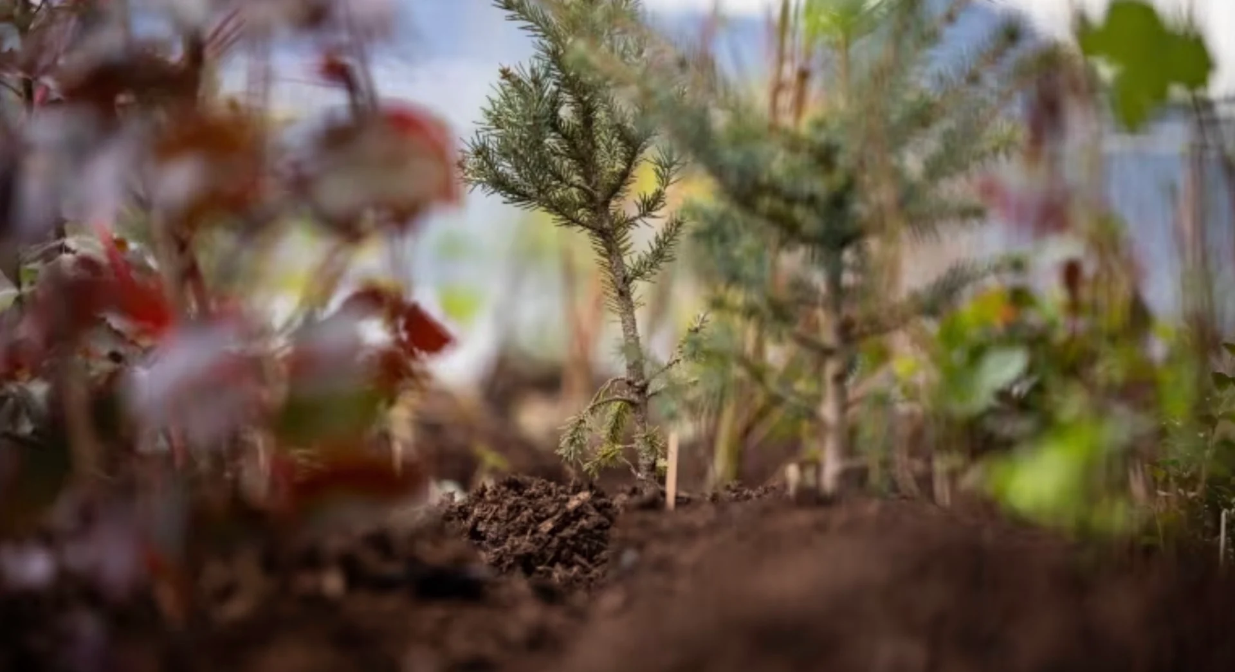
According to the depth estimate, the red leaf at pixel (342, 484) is 27.7 inches from the camera.
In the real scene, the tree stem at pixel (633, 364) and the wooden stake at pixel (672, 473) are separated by 3.0 inches, point to point.
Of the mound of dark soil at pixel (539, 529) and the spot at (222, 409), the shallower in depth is the spot at (222, 409).
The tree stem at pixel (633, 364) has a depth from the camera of 40.1 inches.
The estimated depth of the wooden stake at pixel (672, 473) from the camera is 38.2 inches.
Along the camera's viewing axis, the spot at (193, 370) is 27.0 inches out.
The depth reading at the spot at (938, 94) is 32.6 inches.
